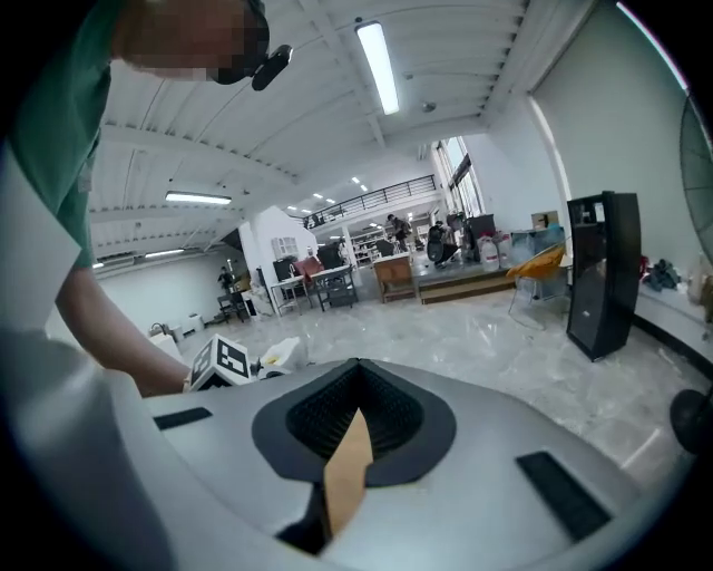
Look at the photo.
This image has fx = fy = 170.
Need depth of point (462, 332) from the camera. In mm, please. 1535 millimetres.
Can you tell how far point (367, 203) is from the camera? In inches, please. Its depth is about 230 inches.
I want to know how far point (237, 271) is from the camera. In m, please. Roughly 5.78 metres from the viewpoint.
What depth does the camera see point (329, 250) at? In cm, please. Maybe 416 centimetres.
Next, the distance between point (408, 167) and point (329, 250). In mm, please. It comes to 4242 millimetres.
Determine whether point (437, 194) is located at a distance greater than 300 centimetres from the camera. Yes.
